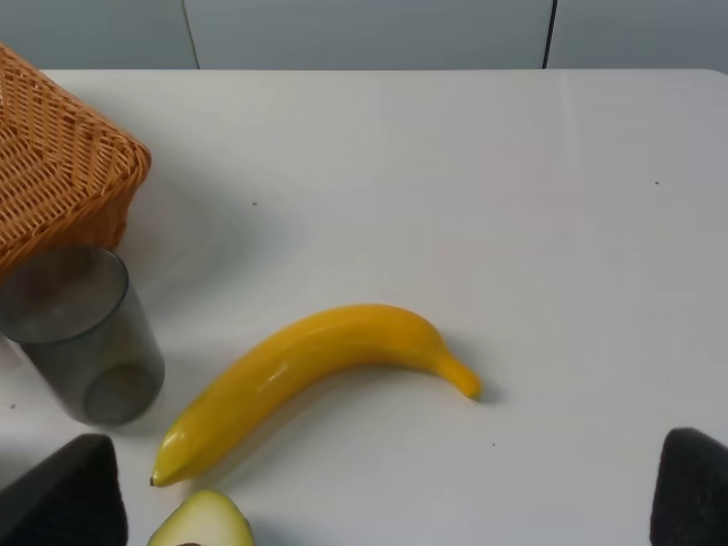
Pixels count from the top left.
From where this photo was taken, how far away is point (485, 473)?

about 15.7 in

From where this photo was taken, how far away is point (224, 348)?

about 18.0 in

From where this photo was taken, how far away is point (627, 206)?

about 21.3 in

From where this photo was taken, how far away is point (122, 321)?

about 14.3 in

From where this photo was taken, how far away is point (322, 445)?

about 16.1 in

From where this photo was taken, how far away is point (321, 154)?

about 23.1 in

